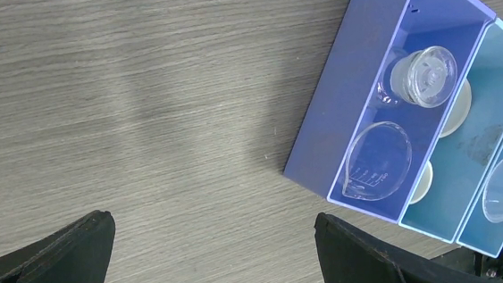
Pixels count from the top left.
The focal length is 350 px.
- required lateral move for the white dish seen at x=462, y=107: right
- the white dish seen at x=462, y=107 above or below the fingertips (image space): above
